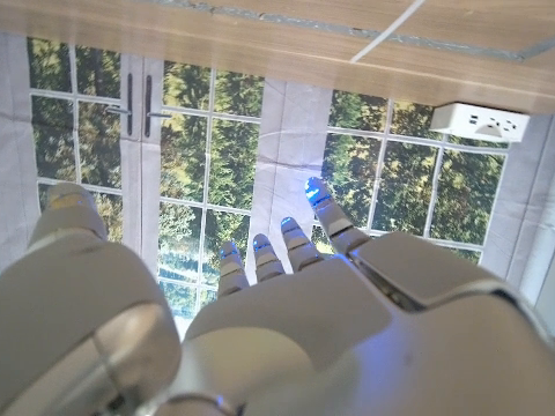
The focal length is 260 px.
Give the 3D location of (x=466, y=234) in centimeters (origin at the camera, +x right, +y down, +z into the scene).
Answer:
(42.6, 5.5, 61.1)

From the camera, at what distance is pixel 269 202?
0.61 metres

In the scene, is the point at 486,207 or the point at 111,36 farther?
the point at 486,207

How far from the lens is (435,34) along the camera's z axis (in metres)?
0.29

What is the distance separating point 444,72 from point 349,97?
212 millimetres

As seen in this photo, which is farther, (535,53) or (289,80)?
(289,80)

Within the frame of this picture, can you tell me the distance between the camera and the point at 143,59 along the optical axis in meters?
0.57

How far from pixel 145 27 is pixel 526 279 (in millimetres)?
852

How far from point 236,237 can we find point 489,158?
0.58 meters

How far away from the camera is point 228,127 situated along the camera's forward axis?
59.4cm

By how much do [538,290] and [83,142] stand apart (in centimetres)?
106.2

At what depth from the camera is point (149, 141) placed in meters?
0.61

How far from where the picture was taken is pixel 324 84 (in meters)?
0.56

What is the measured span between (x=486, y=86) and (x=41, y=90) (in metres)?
0.91

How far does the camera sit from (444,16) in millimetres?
259

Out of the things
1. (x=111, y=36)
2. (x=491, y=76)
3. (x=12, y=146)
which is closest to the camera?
(x=491, y=76)

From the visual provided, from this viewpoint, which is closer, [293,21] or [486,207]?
[293,21]

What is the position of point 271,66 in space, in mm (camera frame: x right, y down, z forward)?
(-14, -243, 490)

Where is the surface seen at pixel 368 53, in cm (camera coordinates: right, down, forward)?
(12.4, -19.5, 36.9)

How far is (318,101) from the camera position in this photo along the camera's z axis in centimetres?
58.0

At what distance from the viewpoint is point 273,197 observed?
61.2 centimetres

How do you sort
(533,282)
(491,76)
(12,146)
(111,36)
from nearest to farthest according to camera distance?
(491,76), (111,36), (533,282), (12,146)

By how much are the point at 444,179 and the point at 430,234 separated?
115mm
